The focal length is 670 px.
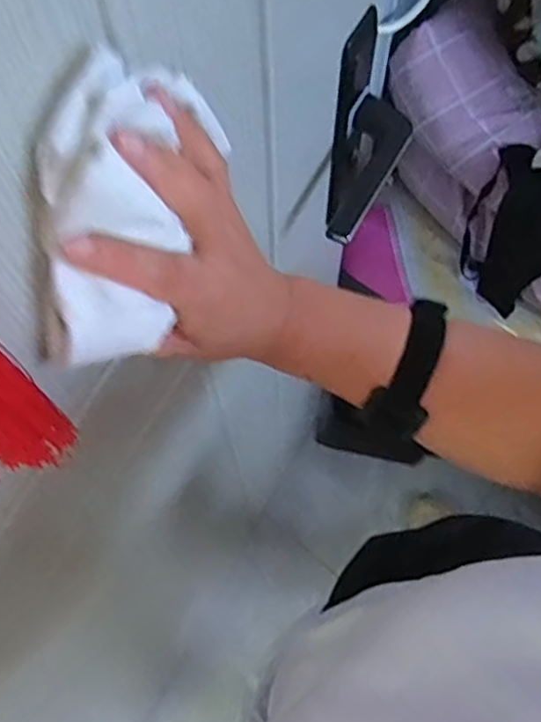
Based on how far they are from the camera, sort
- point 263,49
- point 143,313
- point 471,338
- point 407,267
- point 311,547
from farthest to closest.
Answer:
point 311,547 > point 407,267 > point 263,49 > point 471,338 > point 143,313

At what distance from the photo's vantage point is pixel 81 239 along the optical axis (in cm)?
26.0

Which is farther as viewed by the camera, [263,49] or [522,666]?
[263,49]

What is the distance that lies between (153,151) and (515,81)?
25.42 inches

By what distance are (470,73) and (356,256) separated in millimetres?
269

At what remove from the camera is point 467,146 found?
0.774 meters

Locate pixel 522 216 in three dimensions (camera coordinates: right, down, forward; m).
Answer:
(0.280, -0.161, 0.752)

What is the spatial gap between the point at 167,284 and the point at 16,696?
3.970ft

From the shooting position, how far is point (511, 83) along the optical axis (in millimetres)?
767

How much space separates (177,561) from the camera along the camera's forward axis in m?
1.366

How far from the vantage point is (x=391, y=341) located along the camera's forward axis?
375 mm

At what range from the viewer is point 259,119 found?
738 millimetres

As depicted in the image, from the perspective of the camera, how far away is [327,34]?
688 mm

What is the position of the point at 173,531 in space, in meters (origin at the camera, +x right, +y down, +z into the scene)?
(-0.198, 0.349, 1.365)

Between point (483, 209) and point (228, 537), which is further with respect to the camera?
point (228, 537)

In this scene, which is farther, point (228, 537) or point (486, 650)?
point (228, 537)

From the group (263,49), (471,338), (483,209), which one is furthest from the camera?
(483,209)

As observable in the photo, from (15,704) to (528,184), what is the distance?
120.9 centimetres

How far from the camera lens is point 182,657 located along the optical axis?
1.352 meters

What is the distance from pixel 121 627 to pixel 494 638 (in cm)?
122.5

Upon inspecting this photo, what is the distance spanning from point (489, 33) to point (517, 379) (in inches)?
23.11

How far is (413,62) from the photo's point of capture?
2.475ft

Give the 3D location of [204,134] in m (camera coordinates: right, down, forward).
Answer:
(-0.029, -0.098, 0.296)
